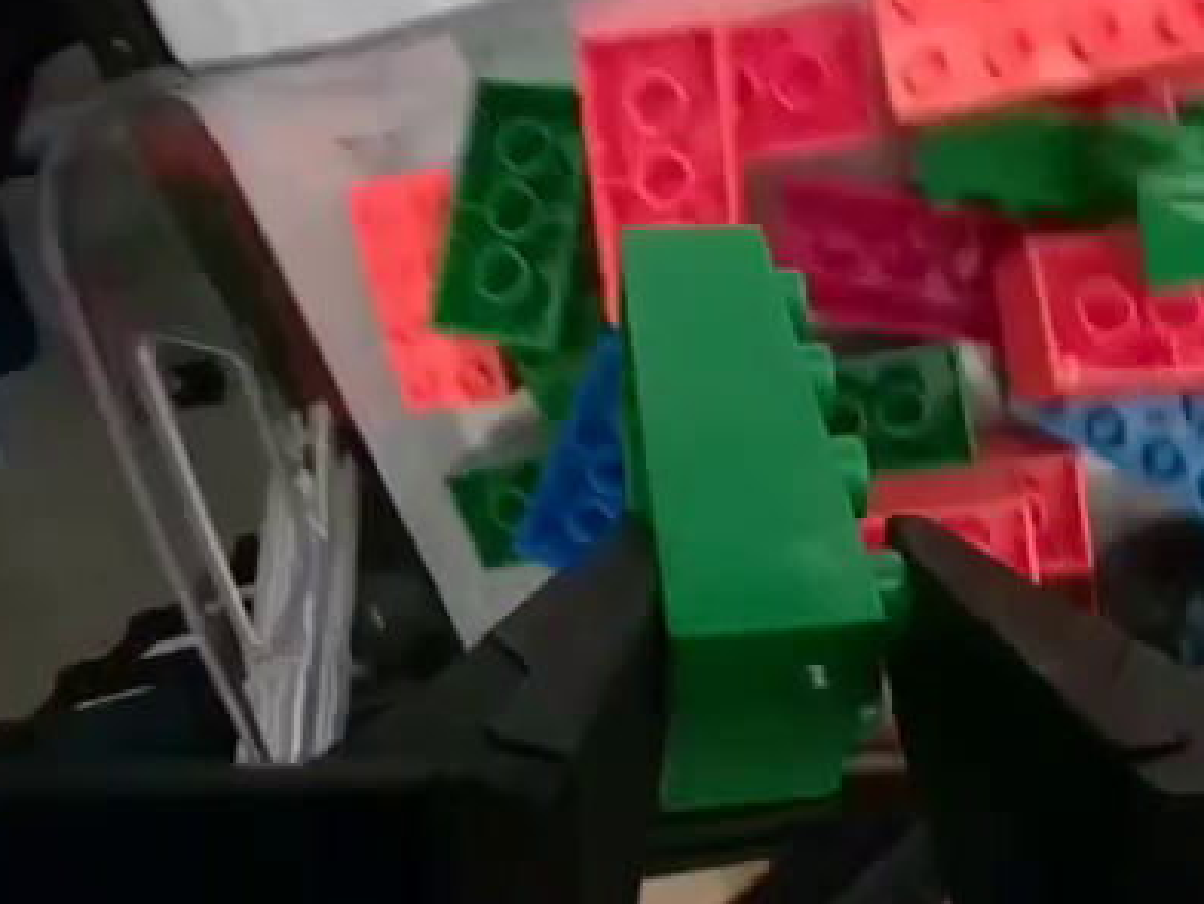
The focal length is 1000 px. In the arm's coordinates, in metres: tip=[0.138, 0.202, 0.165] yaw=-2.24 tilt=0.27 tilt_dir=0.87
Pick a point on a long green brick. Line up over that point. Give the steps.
Long green brick: at (742, 494)
Going straight down, the gripper lands at: (792, 556)
Offset right in the picture: about -0.004 m
Offset up in the picture: about 0.013 m
Picture right, in the arm's axes = (cos(yaw), sin(yaw)) = (cos(-2.24), sin(-2.24)) = (-0.620, -0.784)
Picture up, in the arm's axes = (-sin(yaw), cos(yaw)) = (0.784, -0.620)
Move = offset right * picture right + offset up * picture up = -0.004 * (-0.620, -0.784) + 0.013 * (0.784, -0.620) = (0.013, -0.005) m
Target = tip + move = (0.138, 0.202) + (0.013, -0.005) = (0.151, 0.197) m
Length of the move = sqrt(0.013^2 + (-0.005)^2) = 0.014 m
Lined up to begin with (within 0.02 m)? 0.014 < 0.02, so yes
